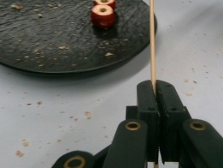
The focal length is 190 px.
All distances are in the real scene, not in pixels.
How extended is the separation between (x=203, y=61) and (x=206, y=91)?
0.163 feet

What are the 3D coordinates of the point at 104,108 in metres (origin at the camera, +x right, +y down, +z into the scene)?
(-0.006, 0.022, 0.172)

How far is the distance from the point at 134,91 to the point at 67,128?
71 mm

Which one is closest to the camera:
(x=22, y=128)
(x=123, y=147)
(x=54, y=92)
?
(x=123, y=147)

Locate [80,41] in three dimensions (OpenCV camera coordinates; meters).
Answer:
(-0.035, -0.049, 0.224)

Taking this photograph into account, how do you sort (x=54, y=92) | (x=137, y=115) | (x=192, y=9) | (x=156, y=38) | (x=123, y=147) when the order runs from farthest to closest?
(x=192, y=9), (x=156, y=38), (x=54, y=92), (x=137, y=115), (x=123, y=147)

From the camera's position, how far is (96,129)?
157 millimetres

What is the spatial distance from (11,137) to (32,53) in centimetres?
8.6

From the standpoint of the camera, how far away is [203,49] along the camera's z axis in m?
0.231

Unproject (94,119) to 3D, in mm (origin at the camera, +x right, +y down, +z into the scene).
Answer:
(-14, 31, 164)

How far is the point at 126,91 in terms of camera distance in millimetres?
185

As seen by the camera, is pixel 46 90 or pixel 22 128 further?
pixel 46 90

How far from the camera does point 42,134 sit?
156 millimetres

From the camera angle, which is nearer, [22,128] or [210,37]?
[22,128]

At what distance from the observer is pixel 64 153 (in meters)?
0.145

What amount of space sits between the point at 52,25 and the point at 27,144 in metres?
0.153

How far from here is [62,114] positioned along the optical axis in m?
0.168

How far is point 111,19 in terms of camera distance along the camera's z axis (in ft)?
0.778

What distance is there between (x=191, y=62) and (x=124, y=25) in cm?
9.8

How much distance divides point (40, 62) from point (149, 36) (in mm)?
118

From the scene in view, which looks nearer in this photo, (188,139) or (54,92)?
(188,139)

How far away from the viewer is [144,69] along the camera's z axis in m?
0.206

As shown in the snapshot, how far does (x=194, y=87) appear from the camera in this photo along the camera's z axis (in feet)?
0.610
